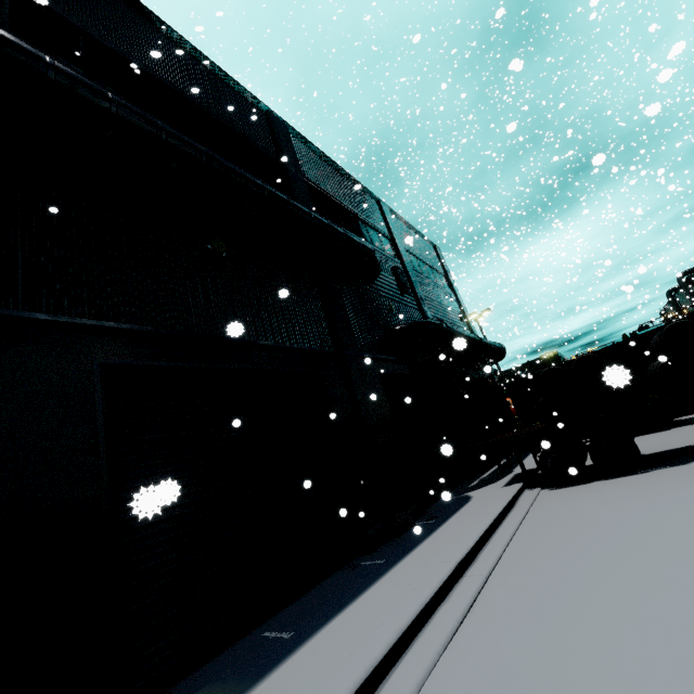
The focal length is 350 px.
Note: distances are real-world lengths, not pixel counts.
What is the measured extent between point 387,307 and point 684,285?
75.6m

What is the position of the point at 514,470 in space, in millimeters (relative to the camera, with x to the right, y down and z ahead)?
(6250, 4592, 12945)

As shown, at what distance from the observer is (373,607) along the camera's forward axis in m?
4.94

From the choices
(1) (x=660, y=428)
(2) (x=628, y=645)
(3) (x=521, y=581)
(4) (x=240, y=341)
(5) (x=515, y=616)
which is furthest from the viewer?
(1) (x=660, y=428)

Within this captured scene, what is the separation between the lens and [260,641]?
5000mm

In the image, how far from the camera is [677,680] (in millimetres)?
2662

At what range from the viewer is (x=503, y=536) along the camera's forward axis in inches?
269

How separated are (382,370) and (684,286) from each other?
7839cm

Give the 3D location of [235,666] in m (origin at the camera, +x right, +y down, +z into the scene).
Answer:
(-1.44, 4.13, 4.49)

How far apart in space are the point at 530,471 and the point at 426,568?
7430 mm

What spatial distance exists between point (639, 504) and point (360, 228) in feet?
45.2

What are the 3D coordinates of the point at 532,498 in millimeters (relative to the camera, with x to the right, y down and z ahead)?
(4815, 3917, 8984)

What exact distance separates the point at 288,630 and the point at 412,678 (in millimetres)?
2344

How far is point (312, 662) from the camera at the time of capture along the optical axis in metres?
4.00

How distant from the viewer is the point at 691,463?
8.02 metres

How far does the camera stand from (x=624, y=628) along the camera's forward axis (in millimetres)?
3395

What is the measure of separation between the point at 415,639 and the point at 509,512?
5158mm

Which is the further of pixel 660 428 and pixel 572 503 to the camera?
pixel 660 428

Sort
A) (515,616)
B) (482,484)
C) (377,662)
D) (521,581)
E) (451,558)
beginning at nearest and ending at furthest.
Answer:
(377,662) → (515,616) → (521,581) → (451,558) → (482,484)

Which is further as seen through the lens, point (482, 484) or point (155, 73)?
point (482, 484)

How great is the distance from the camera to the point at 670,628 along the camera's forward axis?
10.5 feet

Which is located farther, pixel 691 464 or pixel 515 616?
pixel 691 464

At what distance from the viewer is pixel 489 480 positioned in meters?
12.3
